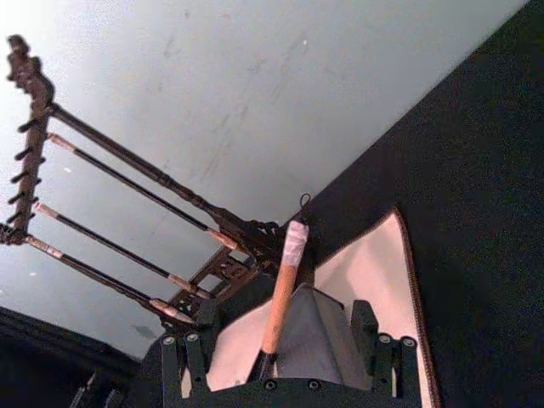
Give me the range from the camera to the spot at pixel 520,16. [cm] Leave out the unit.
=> 31.9
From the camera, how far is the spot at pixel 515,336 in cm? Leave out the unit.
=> 18.1
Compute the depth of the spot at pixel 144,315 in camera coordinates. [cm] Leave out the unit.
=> 90.7
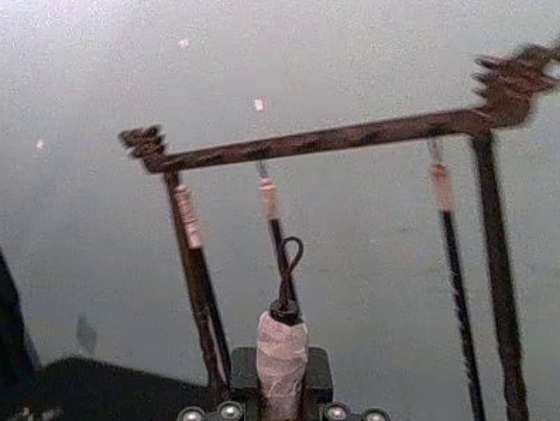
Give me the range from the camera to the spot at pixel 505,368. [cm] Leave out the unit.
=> 32.4
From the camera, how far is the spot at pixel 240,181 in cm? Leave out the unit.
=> 62.0
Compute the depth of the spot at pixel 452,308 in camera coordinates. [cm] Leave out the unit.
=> 52.3
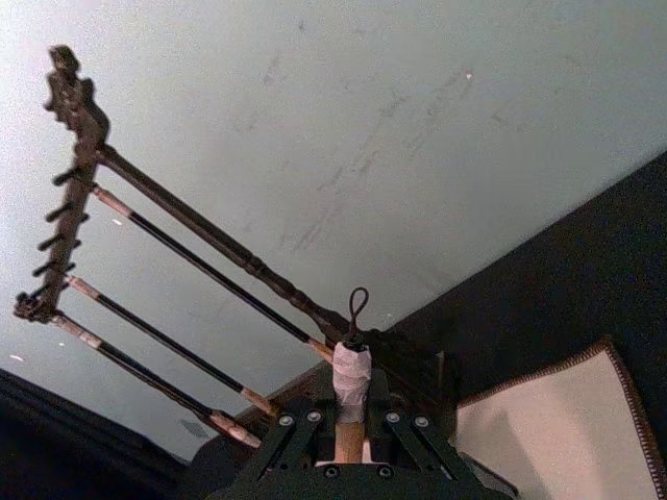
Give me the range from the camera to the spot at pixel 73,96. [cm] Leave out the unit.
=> 24.1
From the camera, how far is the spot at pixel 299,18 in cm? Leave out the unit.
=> 33.4
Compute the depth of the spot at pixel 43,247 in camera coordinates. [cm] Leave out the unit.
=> 31.9
